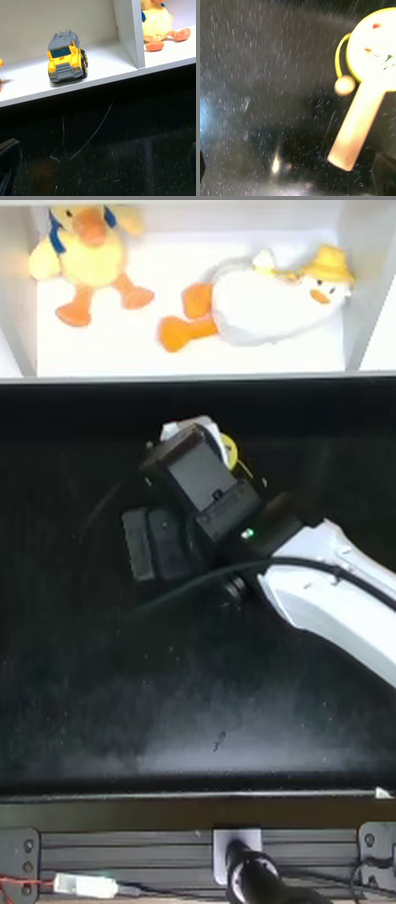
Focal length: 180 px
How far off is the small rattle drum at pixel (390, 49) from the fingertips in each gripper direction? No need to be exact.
Right by 2 inches / up by 2 inches / forward by 1 inch.
